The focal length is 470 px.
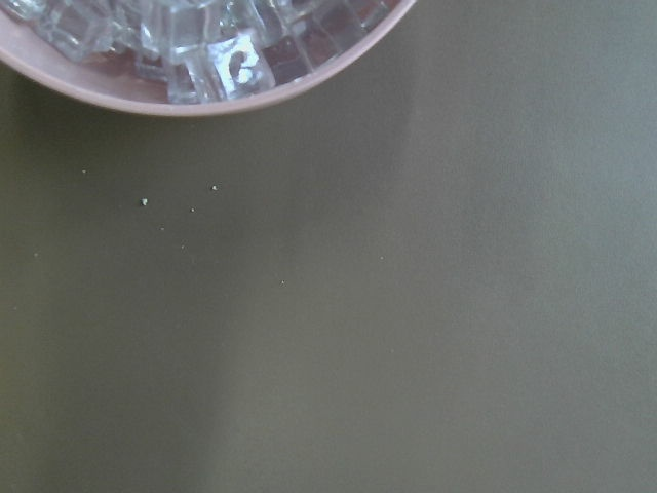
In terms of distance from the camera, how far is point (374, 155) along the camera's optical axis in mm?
253

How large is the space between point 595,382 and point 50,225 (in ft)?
1.01

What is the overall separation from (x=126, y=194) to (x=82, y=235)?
3.2 centimetres

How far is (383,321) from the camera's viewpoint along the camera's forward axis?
0.851ft

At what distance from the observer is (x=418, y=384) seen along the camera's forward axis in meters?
0.26

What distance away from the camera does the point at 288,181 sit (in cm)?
25.3

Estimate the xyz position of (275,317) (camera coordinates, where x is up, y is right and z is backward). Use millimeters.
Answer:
(-40, -29, -258)

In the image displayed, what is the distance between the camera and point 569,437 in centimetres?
26.6

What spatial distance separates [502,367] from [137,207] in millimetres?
216

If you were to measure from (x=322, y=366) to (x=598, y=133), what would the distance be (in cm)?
19.5

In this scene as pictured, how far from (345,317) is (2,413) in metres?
0.20

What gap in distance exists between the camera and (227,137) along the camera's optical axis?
250mm

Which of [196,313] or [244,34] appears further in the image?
[196,313]

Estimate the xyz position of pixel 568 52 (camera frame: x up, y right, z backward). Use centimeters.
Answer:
(10.1, 12.6, -25.0)

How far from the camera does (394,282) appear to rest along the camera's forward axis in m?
0.26

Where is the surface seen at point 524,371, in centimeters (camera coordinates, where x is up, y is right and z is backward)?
(-7.0, 10.8, -26.3)

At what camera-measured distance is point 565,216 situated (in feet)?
0.84

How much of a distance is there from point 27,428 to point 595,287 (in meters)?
0.32

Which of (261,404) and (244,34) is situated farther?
(261,404)

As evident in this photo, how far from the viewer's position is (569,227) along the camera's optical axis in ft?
0.84
